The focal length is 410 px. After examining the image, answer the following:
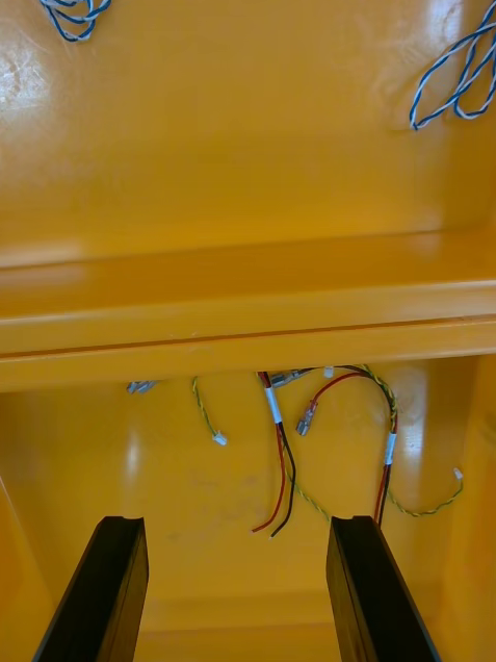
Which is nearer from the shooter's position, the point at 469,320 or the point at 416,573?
the point at 469,320

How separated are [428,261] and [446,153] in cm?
5.9

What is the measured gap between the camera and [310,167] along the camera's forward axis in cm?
19.0

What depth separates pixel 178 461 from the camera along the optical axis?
0.844 ft

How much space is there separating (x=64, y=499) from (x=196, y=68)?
263 mm

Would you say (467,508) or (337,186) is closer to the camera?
(337,186)

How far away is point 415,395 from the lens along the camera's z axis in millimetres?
242

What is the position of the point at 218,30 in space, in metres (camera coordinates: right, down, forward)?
(-0.012, -0.124, 0.167)

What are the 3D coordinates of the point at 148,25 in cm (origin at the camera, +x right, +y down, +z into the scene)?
(-4.1, -12.5, 16.5)

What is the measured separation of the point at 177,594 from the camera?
309mm

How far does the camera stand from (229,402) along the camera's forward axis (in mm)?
240

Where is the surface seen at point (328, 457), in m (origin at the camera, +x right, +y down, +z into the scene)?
(0.050, 0.079, 0.259)

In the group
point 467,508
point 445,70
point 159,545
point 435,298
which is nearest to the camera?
point 435,298

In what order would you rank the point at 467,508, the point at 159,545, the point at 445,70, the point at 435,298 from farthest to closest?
the point at 159,545 → the point at 467,508 → the point at 445,70 → the point at 435,298

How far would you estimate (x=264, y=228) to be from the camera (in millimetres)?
201

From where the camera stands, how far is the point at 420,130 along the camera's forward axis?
185mm

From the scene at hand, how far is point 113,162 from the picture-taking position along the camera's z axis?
0.611 ft

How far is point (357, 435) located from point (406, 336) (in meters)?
0.11

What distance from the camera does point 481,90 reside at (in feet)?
0.58

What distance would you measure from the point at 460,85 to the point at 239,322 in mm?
141

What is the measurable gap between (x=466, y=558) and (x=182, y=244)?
275mm

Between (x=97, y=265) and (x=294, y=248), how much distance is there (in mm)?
97

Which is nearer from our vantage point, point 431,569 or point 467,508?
point 467,508
